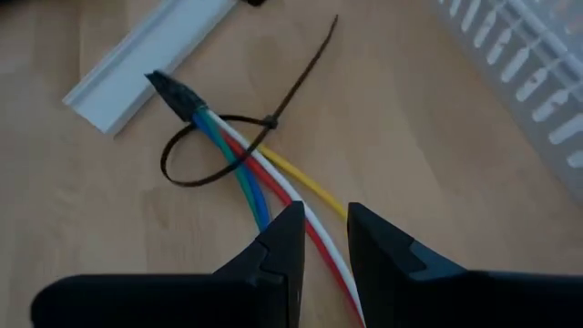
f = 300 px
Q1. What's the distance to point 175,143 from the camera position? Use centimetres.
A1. I'd say 20.0 cm.

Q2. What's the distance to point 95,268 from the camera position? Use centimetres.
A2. I'd say 17.9 cm.

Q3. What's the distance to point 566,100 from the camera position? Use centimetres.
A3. I'd say 14.3 cm.

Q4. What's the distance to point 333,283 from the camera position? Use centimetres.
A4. I'd say 15.9 cm.

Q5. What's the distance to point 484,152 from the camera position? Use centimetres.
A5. I'd say 17.6 cm.

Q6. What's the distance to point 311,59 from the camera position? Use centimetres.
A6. I'd say 21.6 cm.

